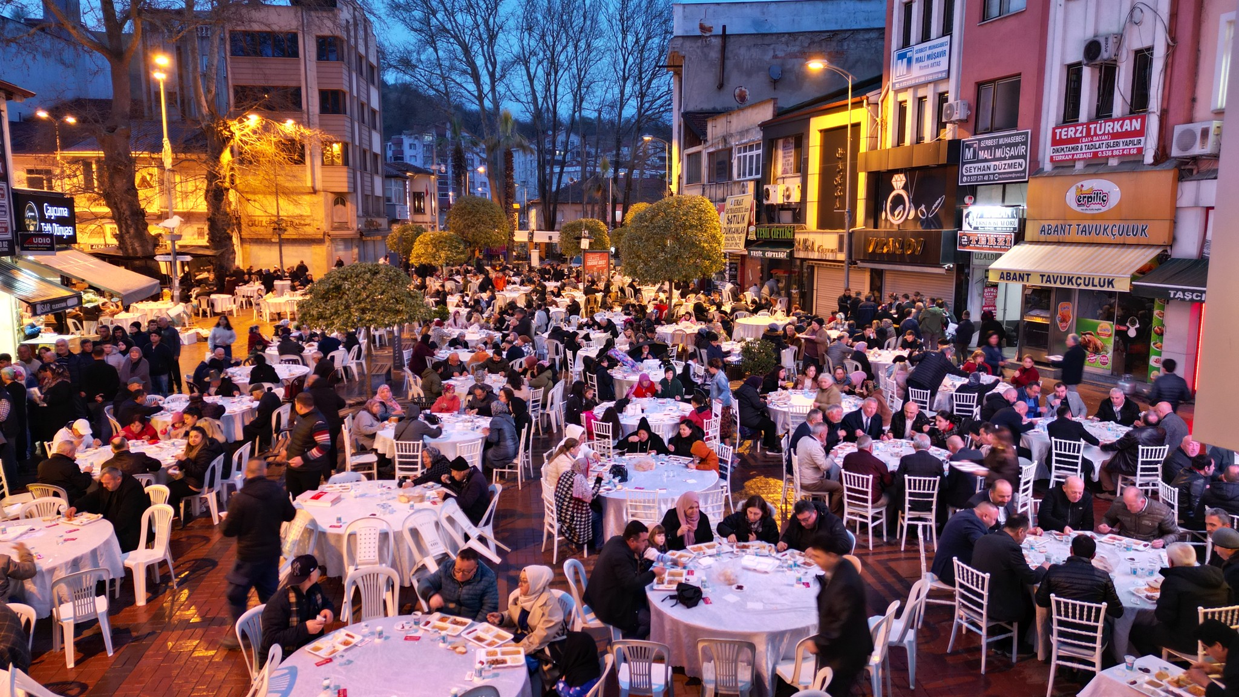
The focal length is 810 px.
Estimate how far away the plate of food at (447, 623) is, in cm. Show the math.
Edge pixels: (422, 627), (472, 622)
True span: about 35.1 cm
Span in the image = sqrt((472 - 422)^2 + (627 - 622)^2) = 50 px
Distance = focal length * true span / span in the image = 810 * 35.1 / 50 = 568.6 cm
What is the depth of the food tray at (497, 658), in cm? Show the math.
Edge pixels: (474, 659), (525, 655)
True span: about 32.4 cm
Span in the image = sqrt((525 - 474)^2 + (659 - 655)^2) = 51 px
Distance = focal length * true span / span in the image = 810 * 32.4 / 51 = 514.6 cm
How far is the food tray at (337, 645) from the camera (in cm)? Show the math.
Edge pixels: (304, 647), (362, 638)
True span: about 38.9 cm
Span in the image = sqrt((362 - 304)^2 + (647 - 638)^2) = 59 px
Distance = focal length * true span / span in the image = 810 * 38.9 / 59 = 534.1 cm
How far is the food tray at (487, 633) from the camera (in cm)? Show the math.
Edge pixels: (462, 635), (513, 636)
True span: about 34.7 cm
Span in the image = sqrt((513 - 462)^2 + (636 - 635)^2) = 51 px
Distance = focal length * true span / span in the image = 810 * 34.7 / 51 = 551.1 cm
